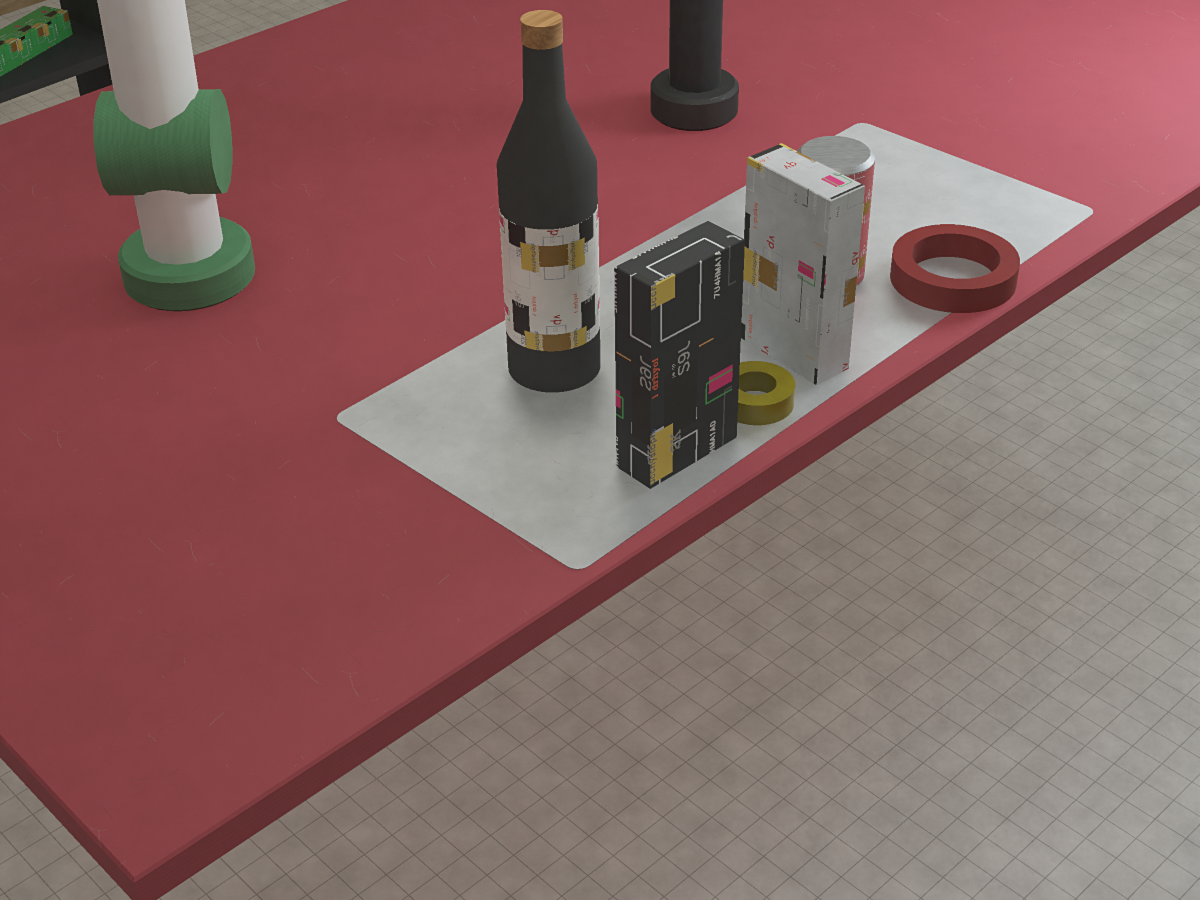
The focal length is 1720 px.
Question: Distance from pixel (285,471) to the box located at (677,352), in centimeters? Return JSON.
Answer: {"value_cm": 32}

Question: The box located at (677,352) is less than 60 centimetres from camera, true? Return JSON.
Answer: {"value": false}

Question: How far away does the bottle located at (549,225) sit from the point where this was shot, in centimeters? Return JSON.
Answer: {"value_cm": 129}

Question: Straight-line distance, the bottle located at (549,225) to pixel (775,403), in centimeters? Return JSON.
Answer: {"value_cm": 22}

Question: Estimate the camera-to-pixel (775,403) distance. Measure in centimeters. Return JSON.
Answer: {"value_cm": 133}

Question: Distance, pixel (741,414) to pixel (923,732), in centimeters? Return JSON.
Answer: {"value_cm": 109}

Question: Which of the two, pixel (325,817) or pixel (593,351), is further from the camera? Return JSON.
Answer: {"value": "pixel (325,817)"}

